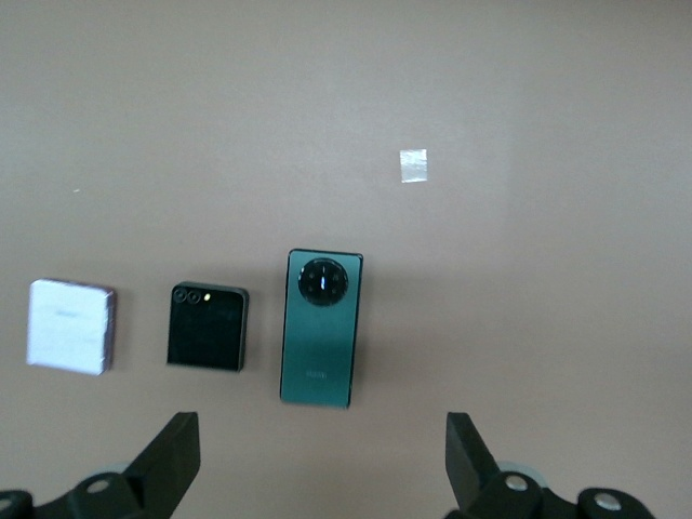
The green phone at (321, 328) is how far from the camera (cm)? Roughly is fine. 40 centimeters
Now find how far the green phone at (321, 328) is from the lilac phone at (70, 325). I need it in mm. 247 millimeters
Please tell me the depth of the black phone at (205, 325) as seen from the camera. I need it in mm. 409 millimeters
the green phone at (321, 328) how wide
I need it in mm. 67 millimeters
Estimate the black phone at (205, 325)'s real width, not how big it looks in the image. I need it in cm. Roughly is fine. 7 centimeters
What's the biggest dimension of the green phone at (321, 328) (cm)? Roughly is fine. 15 centimeters
